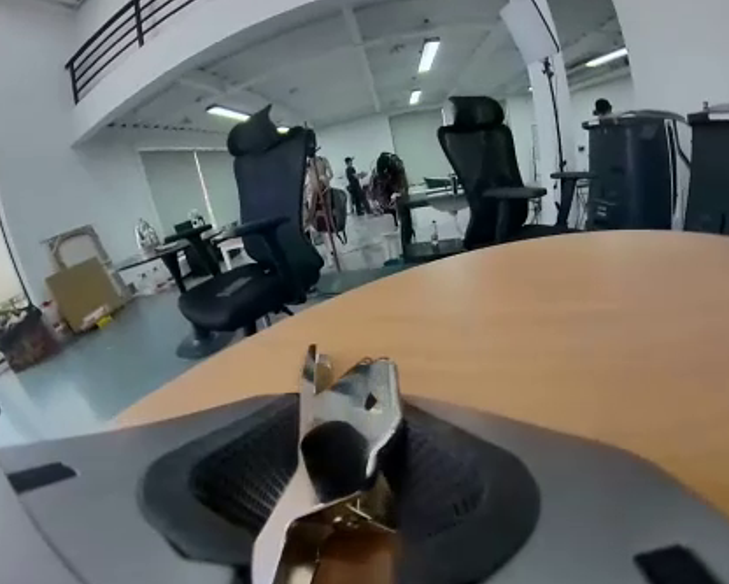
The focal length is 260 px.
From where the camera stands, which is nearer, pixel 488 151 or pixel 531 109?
pixel 488 151

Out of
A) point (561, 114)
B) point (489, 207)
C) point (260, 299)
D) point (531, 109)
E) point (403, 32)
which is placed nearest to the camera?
point (260, 299)

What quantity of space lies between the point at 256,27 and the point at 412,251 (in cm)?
252.1

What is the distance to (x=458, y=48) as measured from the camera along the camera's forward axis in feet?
9.703

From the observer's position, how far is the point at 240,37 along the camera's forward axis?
158.2cm

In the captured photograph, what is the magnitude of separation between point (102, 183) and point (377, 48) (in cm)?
426.8

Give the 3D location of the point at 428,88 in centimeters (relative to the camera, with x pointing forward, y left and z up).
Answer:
(430.0, -135.7, 394.5)

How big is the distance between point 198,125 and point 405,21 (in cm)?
391.7

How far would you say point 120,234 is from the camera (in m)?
2.831

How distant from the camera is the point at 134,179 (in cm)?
297.8

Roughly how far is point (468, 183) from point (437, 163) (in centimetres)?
518.0

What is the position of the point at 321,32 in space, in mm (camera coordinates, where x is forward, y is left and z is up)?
(2019, 394, 2743)

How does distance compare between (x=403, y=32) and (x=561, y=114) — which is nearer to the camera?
(x=561, y=114)

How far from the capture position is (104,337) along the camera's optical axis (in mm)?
2001

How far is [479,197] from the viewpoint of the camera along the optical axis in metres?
1.175

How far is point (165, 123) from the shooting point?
10.320ft

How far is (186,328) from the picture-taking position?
6.713 ft
